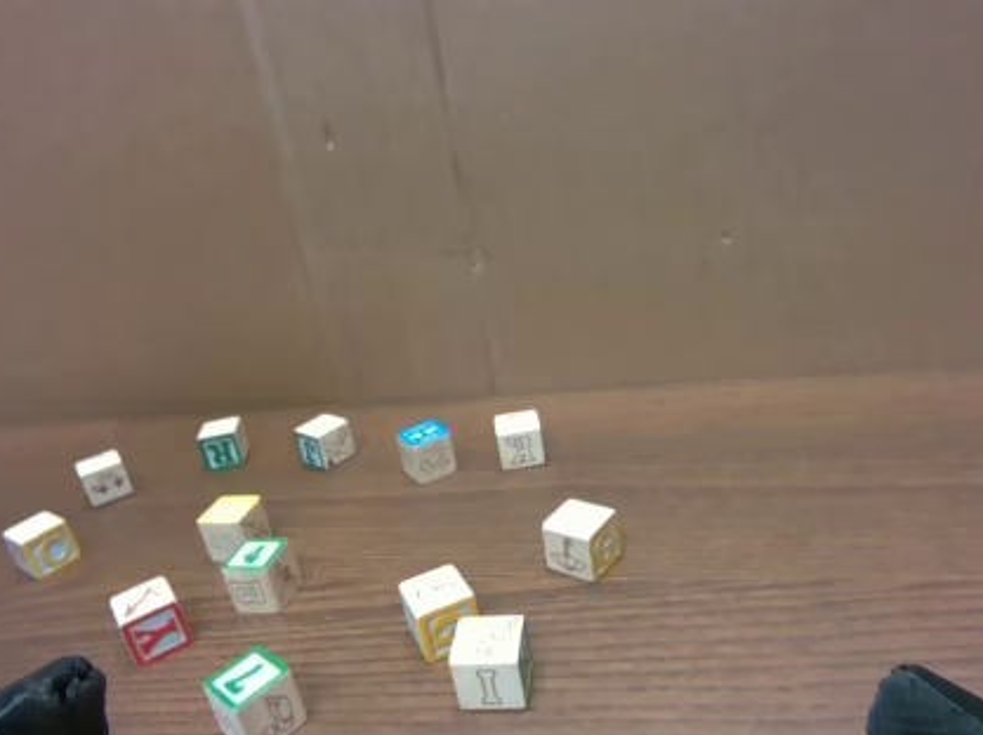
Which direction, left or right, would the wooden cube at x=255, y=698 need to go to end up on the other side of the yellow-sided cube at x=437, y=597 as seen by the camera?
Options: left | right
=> right
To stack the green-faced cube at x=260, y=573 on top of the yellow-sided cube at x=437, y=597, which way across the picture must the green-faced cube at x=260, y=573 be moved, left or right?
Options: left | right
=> right
